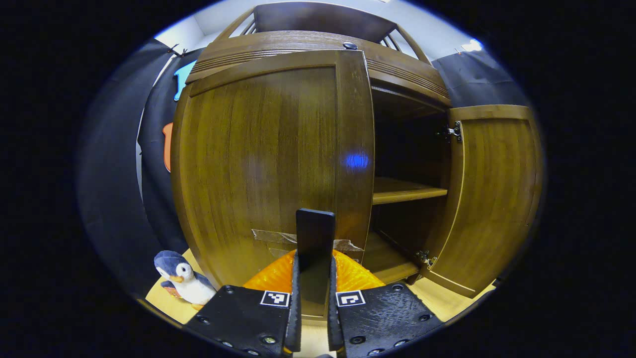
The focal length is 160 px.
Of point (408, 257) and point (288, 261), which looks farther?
point (408, 257)

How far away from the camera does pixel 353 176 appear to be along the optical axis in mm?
138

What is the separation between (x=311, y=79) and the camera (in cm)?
12.6

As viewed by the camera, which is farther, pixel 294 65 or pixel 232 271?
pixel 232 271

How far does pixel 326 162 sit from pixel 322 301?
156 mm

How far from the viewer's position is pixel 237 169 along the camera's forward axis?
0.151m

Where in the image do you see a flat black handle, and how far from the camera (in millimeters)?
[315, 233], 109 millimeters

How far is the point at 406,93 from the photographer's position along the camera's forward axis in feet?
0.711

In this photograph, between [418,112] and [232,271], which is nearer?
[232,271]

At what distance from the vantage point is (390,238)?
1.646 feet

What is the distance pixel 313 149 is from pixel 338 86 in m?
0.074

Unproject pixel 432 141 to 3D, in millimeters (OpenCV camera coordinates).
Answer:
(291, -112, 311)

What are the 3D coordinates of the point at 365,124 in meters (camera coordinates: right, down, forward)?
(0.044, -0.058, 0.128)

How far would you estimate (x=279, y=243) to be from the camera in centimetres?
16.0

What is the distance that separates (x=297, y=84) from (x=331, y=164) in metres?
0.097

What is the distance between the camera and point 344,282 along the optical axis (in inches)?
3.06

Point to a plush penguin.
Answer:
(181, 278)

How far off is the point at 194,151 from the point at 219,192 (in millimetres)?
70

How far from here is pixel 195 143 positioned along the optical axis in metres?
0.151
